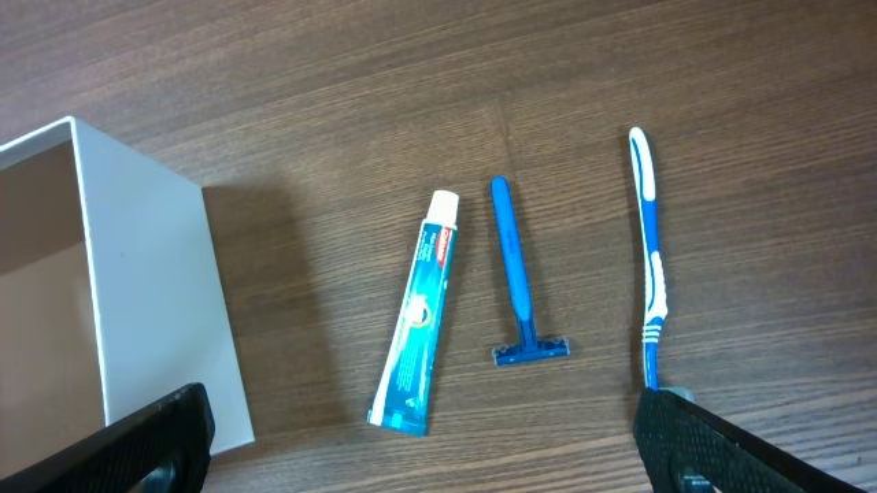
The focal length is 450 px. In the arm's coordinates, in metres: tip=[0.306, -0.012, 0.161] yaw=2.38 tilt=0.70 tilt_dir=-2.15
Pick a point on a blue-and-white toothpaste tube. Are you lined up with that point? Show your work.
Blue-and-white toothpaste tube: at (414, 336)
Going straight down, the gripper lands at: (478, 379)
Offset right in the image: about -0.036 m
Offset up in the image: about 0.025 m
Image right, in the arm's axes = (cos(yaw), sin(yaw)) = (cos(2.38), sin(2.38)) = (-0.724, 0.690)
Image up, in the arm's axes = (-sin(yaw), cos(yaw)) = (-0.690, -0.724)
Move = offset right * image right + offset up * image up = -0.036 * (-0.724, 0.690) + 0.025 * (-0.690, -0.724) = (0.009, -0.043) m
Goal = tip + move = (0.306, -0.012) + (0.009, -0.043) = (0.315, -0.055) m
Length of the move = sqrt(0.009^2 + (-0.043)^2) = 0.044 m
Lined up (within 0.02 m)? 0.044 >= 0.02, so no
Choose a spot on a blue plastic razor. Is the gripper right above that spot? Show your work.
Blue plastic razor: at (520, 280)
Going straight down, the gripper lands at: (478, 379)
Offset right in the image: about 0.025 m
Offset up in the image: about 0.056 m
Image right, in the arm's axes = (cos(yaw), sin(yaw)) = (cos(2.38), sin(2.38)) = (-0.724, 0.690)
Image up, in the arm's axes = (-sin(yaw), cos(yaw)) = (-0.690, -0.724)
Move = offset right * image right + offset up * image up = 0.025 * (-0.724, 0.690) + 0.056 * (-0.690, -0.724) = (-0.057, -0.023) m
Goal = tip + move = (0.306, -0.012) + (-0.057, -0.023) = (0.249, -0.035) m
Length of the move = sqrt((-0.057)^2 + (-0.023)^2) = 0.061 m
Lined up (within 0.02 m)? 0.061 >= 0.02, so no
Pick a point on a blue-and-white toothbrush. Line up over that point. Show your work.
Blue-and-white toothbrush: at (647, 247)
Going straight down, the gripper lands at: (478, 379)
Offset right in the image: about 0.098 m
Offset up in the image: about 0.075 m
Image right, in the arm's axes = (cos(yaw), sin(yaw)) = (cos(2.38), sin(2.38)) = (-0.724, 0.690)
Image up, in the arm's axes = (-sin(yaw), cos(yaw)) = (-0.690, -0.724)
Move = offset right * image right + offset up * image up = 0.098 * (-0.724, 0.690) + 0.075 * (-0.690, -0.724) = (-0.123, 0.013) m
Goal = tip + move = (0.306, -0.012) + (-0.123, 0.013) = (0.183, 0.001) m
Length of the move = sqrt((-0.123)^2 + 0.013^2) = 0.124 m
Lined up before moving (within 0.02 m)? 0.124 >= 0.02, so no
